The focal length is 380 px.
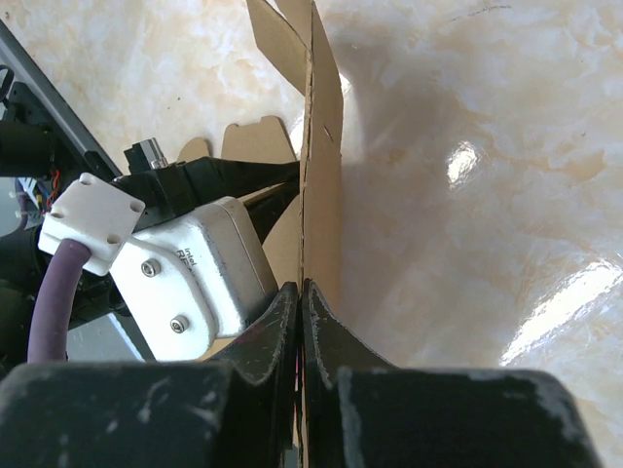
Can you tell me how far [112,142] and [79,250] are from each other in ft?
1.234

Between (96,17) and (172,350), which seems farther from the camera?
(96,17)

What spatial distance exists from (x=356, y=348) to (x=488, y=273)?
200mm

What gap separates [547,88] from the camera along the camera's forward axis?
0.224 meters

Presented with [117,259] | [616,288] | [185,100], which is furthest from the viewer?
[185,100]

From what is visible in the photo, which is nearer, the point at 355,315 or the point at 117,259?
the point at 117,259

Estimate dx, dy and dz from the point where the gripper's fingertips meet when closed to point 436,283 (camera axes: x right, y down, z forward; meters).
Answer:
(0.092, 0.012, 0.120)

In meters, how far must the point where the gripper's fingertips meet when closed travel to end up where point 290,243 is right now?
0.168

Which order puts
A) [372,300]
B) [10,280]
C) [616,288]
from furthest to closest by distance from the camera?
[372,300]
[616,288]
[10,280]

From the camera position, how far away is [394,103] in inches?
10.52

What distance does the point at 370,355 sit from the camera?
8.0cm

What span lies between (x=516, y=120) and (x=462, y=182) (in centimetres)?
4.8

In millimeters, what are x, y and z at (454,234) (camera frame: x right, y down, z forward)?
(97, -2, 260)

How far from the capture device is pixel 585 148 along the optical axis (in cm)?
21.9

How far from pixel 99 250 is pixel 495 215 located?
9.07 inches

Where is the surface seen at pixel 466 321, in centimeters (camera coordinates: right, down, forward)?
(10.8, 5.8, 26.3)

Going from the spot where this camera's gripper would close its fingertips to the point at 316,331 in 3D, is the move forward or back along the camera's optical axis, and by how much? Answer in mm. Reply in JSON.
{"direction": "back", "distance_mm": 55}

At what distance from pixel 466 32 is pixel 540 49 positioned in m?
0.045

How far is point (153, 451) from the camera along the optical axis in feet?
0.096

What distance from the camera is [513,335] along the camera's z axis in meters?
0.250

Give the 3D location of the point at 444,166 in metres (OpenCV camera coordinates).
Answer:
(0.090, -0.048, 0.257)

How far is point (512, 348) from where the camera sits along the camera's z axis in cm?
25.1

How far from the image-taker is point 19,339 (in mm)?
138

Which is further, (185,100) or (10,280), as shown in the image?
(185,100)

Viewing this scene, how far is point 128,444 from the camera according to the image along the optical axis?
0.097 feet

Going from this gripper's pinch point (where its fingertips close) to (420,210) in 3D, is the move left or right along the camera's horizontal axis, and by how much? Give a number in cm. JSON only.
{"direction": "right", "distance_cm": 8.0}

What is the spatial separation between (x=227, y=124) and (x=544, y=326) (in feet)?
0.949
